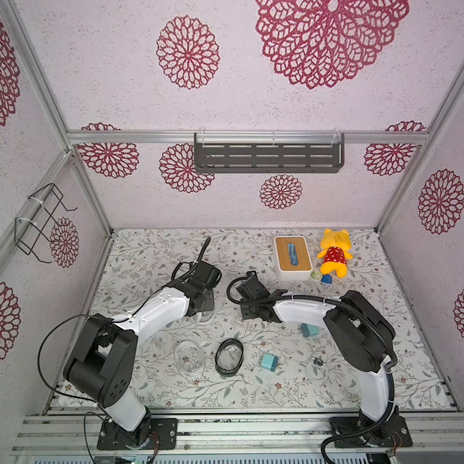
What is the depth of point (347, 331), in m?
0.52
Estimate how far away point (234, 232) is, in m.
1.24
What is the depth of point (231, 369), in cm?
82.8
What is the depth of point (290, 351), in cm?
90.2
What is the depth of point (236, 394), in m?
0.82
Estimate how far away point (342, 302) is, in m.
0.57
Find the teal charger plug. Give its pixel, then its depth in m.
(269, 361), 0.861 m
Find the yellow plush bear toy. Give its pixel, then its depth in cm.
(335, 255), 106.4 cm
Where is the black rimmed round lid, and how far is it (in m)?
(229, 354), 0.893 m
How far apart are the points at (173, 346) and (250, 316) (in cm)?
26.1
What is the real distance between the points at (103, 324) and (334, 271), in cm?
84.9
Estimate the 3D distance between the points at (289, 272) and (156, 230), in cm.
59.2
